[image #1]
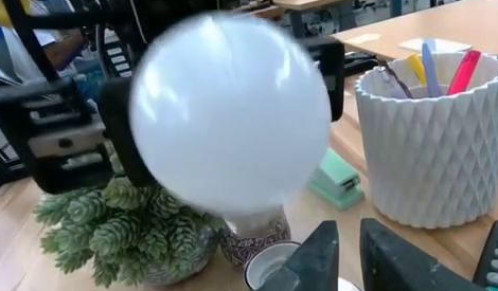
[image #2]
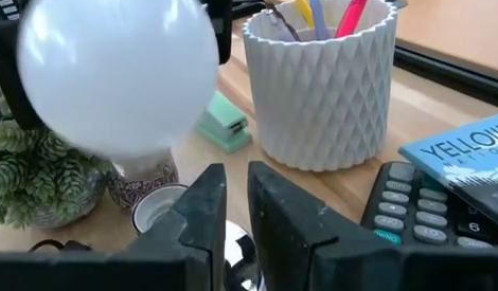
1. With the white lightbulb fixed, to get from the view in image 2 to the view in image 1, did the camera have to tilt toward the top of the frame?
yes
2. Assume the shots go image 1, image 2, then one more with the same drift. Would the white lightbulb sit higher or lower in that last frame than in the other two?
higher
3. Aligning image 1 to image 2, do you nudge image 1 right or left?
left
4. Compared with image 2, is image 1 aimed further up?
yes
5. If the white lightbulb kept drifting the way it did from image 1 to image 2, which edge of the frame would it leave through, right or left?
left
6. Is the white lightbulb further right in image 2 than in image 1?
no
